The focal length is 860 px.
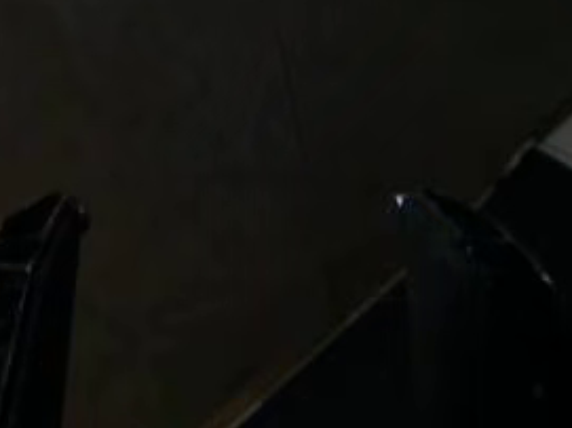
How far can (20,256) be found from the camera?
8.8 centimetres

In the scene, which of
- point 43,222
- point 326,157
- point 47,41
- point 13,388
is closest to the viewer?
point 13,388

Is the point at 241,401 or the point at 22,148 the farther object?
the point at 241,401

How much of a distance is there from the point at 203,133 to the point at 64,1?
0.175 meters

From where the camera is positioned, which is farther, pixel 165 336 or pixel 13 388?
pixel 165 336

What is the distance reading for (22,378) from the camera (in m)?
0.075

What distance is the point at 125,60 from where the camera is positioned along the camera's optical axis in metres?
0.549

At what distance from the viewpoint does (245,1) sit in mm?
591

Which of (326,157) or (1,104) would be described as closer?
(1,104)

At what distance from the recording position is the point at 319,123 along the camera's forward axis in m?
0.727

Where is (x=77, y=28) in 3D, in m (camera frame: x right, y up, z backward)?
(-0.129, 0.115, -0.510)

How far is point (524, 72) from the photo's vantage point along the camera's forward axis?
91.8cm

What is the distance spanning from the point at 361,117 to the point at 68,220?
67.3cm

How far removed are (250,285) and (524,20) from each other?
37.7 centimetres

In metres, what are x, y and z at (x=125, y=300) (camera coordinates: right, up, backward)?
(-0.131, -0.069, -0.693)

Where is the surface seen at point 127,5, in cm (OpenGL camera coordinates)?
(-10.0, 13.2, -52.5)

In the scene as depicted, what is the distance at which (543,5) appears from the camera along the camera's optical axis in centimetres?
87.0

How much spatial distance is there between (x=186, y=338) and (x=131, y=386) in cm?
6.5

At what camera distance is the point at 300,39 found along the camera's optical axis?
0.649 meters

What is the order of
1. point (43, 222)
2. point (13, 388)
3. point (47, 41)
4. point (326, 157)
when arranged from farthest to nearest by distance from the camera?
point (326, 157), point (47, 41), point (43, 222), point (13, 388)

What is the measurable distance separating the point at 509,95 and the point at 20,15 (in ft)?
1.947

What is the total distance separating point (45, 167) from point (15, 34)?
0.104m

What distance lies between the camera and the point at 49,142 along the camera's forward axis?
54.7cm
